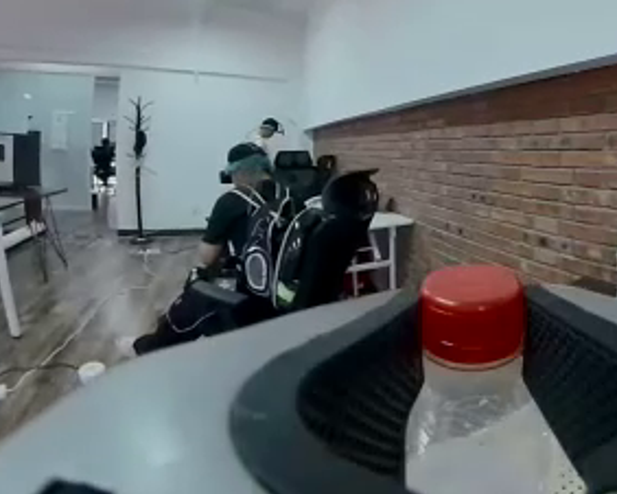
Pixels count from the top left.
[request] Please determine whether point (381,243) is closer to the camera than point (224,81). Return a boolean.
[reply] True
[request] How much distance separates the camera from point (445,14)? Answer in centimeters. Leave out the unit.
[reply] 111
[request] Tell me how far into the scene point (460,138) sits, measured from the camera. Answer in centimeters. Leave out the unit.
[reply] 136
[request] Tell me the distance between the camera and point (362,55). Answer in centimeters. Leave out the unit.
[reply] 217
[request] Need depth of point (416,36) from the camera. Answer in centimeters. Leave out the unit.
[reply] 138
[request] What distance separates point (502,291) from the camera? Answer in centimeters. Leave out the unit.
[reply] 9
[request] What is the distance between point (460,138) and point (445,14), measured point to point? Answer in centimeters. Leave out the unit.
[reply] 60
